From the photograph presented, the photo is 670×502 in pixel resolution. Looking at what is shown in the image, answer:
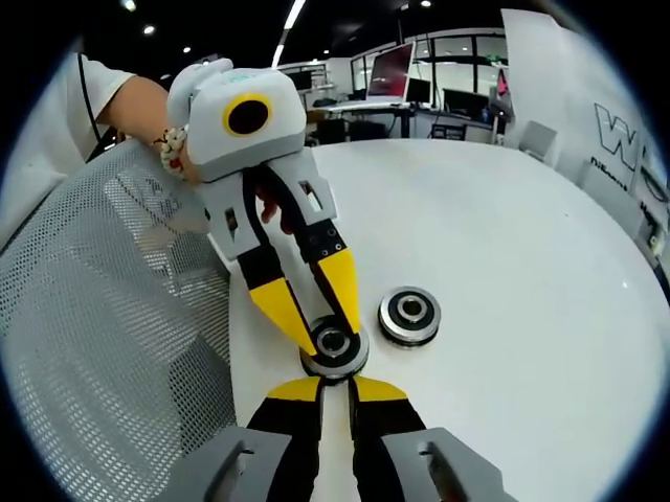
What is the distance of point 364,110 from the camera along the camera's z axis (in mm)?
565

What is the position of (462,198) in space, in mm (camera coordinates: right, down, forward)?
(188, -105, 284)

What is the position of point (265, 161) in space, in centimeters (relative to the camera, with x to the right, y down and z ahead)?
(-4.9, -7.2, 13.3)

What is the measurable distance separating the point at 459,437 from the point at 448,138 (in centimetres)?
230.4

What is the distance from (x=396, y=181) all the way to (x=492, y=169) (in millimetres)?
305

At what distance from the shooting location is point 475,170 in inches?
15.05

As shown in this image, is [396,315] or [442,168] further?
[442,168]

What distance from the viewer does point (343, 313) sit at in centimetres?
12.5

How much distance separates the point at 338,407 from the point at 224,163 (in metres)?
0.162

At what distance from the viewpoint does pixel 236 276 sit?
19.6 cm

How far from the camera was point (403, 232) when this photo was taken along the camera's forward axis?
227 millimetres

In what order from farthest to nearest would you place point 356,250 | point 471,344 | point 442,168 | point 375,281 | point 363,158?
point 363,158 > point 442,168 > point 356,250 > point 375,281 > point 471,344

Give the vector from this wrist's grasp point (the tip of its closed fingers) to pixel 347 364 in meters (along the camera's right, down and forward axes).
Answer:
(0.002, -0.007, -0.008)

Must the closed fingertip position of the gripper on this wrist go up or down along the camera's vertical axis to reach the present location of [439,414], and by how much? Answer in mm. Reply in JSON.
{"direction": "down", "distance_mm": 27}

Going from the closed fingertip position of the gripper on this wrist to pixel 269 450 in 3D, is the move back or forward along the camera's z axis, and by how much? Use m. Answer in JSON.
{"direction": "back", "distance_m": 0.082}

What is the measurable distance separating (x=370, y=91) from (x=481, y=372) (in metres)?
1.001

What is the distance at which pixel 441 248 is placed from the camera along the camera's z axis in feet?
0.675

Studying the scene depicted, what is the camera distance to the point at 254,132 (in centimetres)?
10.4

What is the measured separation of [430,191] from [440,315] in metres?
0.231

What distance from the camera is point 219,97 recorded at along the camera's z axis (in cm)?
8.0

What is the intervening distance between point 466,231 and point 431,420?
20.4cm

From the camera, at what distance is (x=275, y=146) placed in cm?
12.2

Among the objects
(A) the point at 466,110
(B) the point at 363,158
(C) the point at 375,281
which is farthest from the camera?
(A) the point at 466,110

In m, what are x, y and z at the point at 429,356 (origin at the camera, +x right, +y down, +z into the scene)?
(0.062, 0.059, 0.131)

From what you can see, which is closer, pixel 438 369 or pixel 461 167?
pixel 438 369

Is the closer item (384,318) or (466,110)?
(384,318)

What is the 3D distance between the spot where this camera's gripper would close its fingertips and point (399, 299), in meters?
0.058
